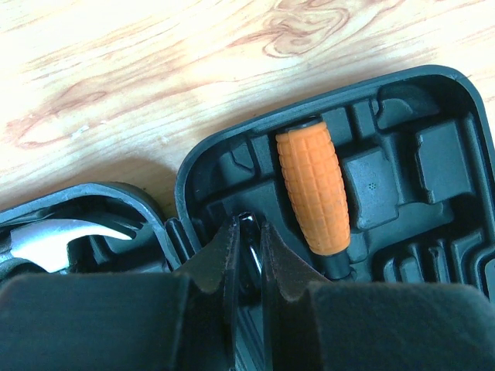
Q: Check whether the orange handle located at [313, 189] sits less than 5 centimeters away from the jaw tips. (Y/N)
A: Y.
